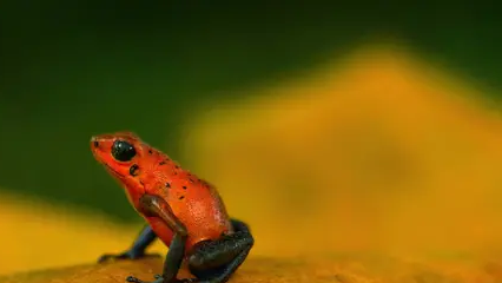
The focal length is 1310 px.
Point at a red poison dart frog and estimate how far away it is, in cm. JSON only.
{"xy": [173, 216], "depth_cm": 14.4}
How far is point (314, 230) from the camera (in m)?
0.196
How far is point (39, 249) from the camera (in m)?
0.194
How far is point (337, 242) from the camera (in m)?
0.194
